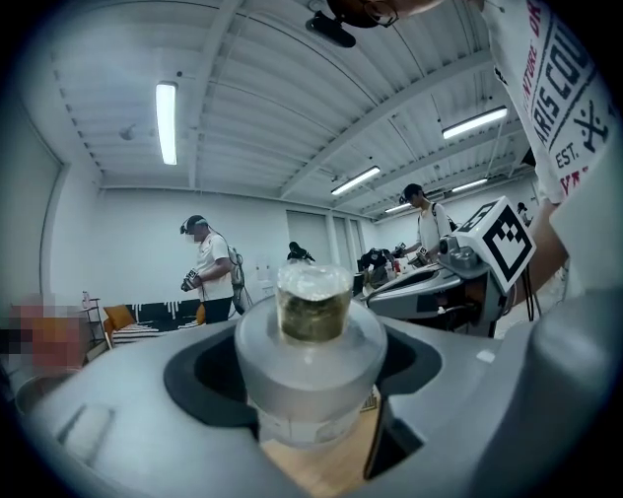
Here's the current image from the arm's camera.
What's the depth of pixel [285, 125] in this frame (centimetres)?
That's 169 cm.

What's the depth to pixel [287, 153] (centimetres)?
Approximately 227 cm.

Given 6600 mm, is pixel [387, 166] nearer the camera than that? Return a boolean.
true

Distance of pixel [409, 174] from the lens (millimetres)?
Somewhere near 2990 mm.

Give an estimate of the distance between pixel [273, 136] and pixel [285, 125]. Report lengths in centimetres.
Around 26 cm.

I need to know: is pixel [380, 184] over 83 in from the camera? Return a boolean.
true

